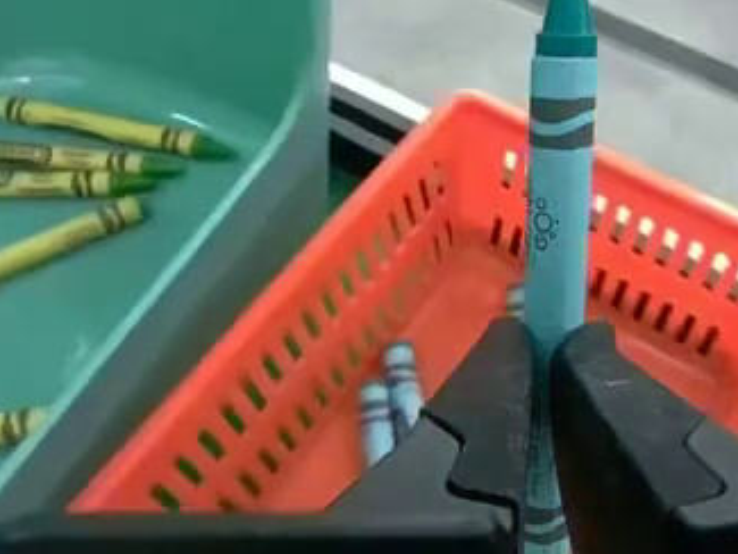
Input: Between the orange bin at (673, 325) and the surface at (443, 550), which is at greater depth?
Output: the orange bin at (673, 325)
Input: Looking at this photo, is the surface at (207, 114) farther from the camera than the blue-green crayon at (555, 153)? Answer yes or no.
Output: yes
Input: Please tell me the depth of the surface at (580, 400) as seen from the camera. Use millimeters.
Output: 83 mm
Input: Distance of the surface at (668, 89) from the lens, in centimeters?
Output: 139.9 cm
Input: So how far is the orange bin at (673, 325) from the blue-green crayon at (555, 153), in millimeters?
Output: 129 mm
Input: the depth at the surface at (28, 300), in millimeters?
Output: 242 mm
